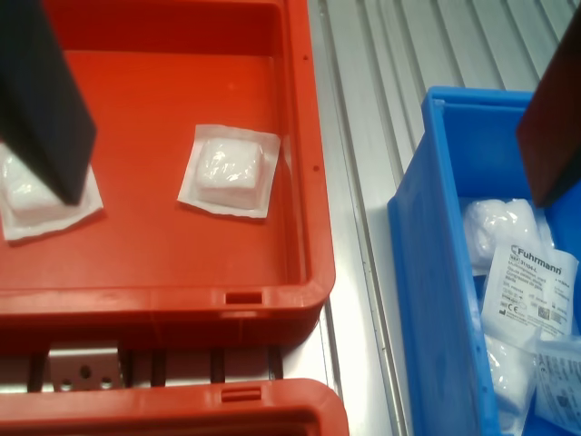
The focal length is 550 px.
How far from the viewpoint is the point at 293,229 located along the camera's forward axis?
15.41 inches

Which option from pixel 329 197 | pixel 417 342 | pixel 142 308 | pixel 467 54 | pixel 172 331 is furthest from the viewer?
pixel 467 54

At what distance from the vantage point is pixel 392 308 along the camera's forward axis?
0.417 m

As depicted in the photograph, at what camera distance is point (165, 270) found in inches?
16.19

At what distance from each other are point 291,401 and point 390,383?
116 millimetres

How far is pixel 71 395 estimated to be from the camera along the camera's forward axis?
0.947 feet

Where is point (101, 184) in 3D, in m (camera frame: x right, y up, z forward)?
(-0.150, 0.022, 0.440)

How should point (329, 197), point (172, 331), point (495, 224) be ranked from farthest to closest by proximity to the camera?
point (329, 197) → point (495, 224) → point (172, 331)

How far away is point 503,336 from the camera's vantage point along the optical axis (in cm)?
37.6

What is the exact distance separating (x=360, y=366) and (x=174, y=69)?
30.7 centimetres

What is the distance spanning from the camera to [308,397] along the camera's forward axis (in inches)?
11.85

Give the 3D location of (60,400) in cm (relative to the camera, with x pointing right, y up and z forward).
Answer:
(-11.8, -9.6, 28.7)

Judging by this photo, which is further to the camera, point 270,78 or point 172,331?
point 270,78

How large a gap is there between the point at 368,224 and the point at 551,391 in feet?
0.572

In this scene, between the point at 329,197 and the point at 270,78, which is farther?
the point at 270,78

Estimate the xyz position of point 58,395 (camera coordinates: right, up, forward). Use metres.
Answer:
(-0.120, -0.094, 0.288)

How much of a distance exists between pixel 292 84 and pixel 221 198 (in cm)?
10.4

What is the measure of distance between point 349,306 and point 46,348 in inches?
8.23

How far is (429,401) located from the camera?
1.169 feet

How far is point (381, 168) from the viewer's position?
479 mm

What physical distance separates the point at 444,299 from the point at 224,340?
0.478 feet

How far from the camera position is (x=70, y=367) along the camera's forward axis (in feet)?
1.115
